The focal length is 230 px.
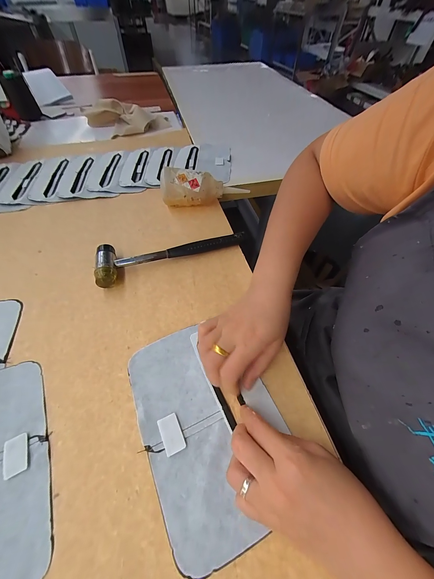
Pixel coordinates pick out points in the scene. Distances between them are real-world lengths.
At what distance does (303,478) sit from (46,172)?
0.690 meters

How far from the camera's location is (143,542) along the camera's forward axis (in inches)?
7.24

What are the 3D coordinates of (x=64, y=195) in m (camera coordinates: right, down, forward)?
(-0.308, -0.191, 0.466)

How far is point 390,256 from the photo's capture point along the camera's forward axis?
19.3 centimetres

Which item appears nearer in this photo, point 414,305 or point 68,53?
point 414,305

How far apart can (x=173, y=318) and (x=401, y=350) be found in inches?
9.34

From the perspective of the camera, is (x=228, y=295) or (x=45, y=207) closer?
(x=228, y=295)

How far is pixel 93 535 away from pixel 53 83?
1237mm

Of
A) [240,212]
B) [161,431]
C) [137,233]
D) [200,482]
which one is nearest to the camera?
[200,482]

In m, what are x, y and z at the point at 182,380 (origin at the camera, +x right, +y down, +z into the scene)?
(-0.039, 0.102, 0.258)

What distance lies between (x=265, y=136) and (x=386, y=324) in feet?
3.386

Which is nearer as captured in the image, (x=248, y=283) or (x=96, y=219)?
(x=248, y=283)

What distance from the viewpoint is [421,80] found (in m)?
0.188

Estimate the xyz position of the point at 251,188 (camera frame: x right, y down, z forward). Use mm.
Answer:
(75, -221, 502)

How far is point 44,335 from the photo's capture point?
0.959 ft

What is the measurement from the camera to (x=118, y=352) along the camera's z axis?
0.918 feet

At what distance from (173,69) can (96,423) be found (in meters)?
1.377

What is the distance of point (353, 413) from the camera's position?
0.633 ft

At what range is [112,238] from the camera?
0.399m

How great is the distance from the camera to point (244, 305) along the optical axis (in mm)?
254

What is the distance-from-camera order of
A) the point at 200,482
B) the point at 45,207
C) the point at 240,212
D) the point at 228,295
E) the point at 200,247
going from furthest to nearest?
the point at 240,212 > the point at 45,207 > the point at 200,247 > the point at 228,295 > the point at 200,482

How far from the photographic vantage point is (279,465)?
171 millimetres

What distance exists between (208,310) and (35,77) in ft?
3.778
